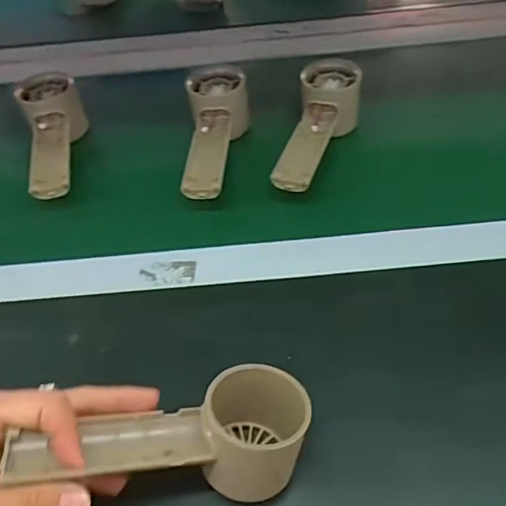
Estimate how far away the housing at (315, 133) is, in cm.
51.0
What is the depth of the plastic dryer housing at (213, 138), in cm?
52.3
